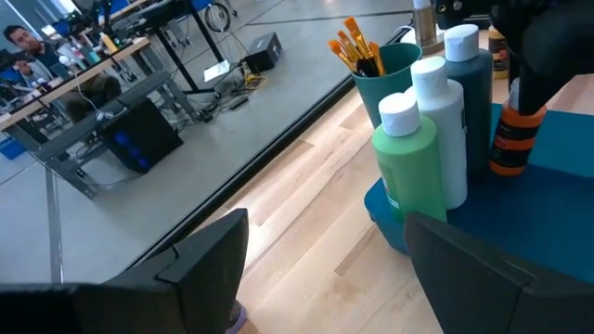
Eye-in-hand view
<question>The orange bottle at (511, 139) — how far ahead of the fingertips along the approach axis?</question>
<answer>About 17.5 centimetres along the axis.</answer>
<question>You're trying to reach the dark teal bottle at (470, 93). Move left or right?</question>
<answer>Right for the dark teal bottle at (470, 93).</answer>
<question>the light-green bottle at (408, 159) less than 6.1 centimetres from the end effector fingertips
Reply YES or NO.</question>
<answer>NO</answer>
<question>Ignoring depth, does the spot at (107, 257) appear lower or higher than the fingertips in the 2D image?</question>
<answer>The spot at (107, 257) is lower in the 2D image.</answer>
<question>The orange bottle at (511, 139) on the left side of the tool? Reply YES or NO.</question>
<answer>NO</answer>
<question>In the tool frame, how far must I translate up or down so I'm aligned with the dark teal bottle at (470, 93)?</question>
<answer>Move the gripper 2.8 centimetres up.</answer>
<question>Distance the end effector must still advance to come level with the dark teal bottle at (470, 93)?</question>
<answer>Close to 18.3 centimetres.</answer>
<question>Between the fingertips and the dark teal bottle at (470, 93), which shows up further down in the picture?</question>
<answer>In the picture, the fingertips appear further down.</answer>
